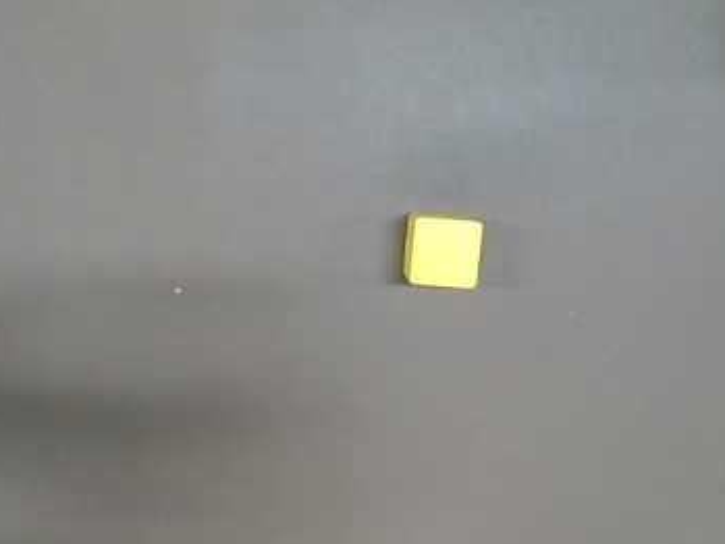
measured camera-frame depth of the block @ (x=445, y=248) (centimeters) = 59
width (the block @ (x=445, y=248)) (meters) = 0.06
